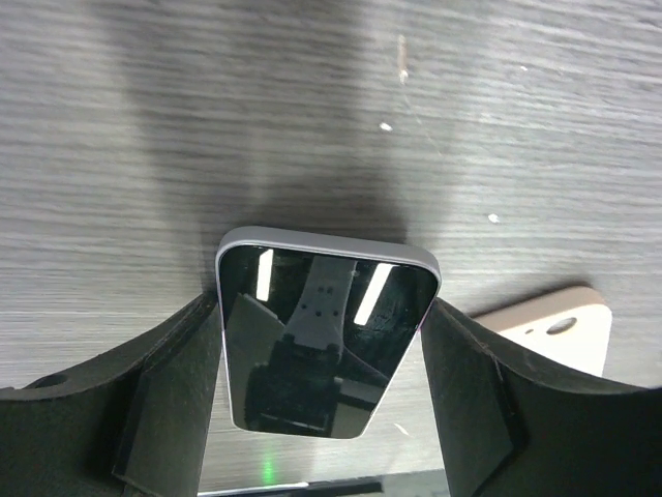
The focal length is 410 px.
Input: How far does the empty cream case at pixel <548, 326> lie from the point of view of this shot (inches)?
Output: 7.2 inches
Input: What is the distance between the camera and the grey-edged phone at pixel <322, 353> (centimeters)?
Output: 15.8 centimeters
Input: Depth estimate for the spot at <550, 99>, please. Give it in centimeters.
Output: 10.9 centimeters
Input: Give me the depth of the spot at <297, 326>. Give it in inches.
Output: 5.8 inches
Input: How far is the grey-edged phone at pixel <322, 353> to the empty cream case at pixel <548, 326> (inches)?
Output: 4.1 inches
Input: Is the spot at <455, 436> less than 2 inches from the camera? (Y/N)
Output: N
